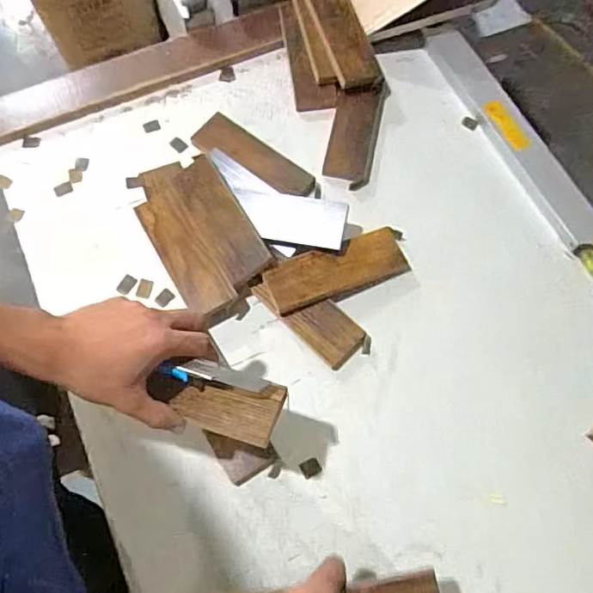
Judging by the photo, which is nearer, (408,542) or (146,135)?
(408,542)

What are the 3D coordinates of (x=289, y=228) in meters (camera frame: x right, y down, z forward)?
(-0.009, -0.086, 0.691)

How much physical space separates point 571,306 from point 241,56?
1.919 ft

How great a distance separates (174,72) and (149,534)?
630mm

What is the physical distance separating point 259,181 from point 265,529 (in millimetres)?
424

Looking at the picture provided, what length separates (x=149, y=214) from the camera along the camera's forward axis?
70.4 centimetres

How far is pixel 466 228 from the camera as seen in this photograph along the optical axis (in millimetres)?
738

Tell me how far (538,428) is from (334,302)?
27.5cm

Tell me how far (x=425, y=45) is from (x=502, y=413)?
1.848 feet

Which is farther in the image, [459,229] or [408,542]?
[459,229]

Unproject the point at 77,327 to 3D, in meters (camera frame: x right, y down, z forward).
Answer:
(-0.188, 0.027, 0.472)

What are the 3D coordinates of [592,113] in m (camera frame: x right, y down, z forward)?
(1.021, -0.633, 1.897)

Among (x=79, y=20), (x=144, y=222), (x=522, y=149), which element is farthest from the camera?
(x=79, y=20)

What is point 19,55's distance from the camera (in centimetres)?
205.3

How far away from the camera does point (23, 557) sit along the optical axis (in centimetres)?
41.9

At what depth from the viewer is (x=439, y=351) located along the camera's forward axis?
663 mm

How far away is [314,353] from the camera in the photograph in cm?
65.9

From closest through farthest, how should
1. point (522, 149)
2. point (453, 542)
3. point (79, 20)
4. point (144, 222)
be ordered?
1. point (453, 542)
2. point (144, 222)
3. point (522, 149)
4. point (79, 20)

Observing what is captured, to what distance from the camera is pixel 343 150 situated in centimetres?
76.7

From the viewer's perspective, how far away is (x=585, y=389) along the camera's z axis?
640 mm

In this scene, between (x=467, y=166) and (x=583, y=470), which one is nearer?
(x=583, y=470)

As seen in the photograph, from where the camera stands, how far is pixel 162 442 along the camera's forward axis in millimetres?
627

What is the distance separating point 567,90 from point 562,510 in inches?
68.80
